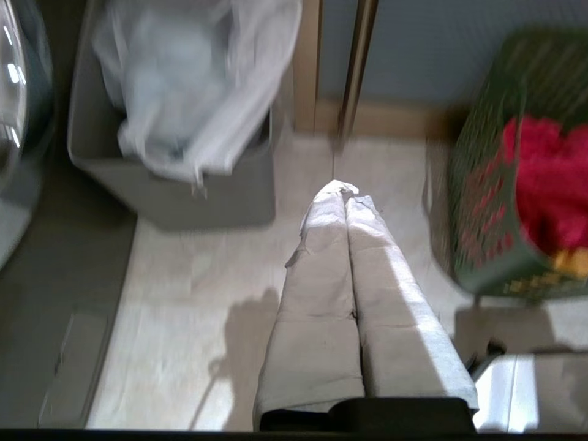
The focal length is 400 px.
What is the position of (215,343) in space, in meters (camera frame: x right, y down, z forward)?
(-0.147, 0.229, 0.745)

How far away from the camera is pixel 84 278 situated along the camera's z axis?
62.4 cm

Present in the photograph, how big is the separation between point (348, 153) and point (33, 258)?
619 mm

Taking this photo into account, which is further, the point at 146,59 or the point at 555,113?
the point at 555,113

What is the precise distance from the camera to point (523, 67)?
2.070 feet

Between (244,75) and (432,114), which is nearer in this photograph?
(244,75)

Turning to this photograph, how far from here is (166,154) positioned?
492mm

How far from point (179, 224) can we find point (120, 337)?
0.774 ft

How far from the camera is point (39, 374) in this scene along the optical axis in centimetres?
55.3

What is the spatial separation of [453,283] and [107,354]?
0.679 m

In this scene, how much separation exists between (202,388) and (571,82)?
2.732ft

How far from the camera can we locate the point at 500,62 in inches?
24.15

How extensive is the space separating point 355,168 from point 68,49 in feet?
1.844

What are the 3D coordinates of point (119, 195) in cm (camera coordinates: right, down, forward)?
(-25.7, -3.7, 59.3)

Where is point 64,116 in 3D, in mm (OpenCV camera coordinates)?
(-320, -145, 563)

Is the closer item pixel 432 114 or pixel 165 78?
pixel 165 78

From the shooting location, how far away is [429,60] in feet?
2.084

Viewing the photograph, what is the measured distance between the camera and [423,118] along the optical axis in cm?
77.3

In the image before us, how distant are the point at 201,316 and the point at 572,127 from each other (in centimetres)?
78.7

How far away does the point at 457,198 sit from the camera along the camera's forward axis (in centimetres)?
77.9

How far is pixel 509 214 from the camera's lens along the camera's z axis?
1.741 ft
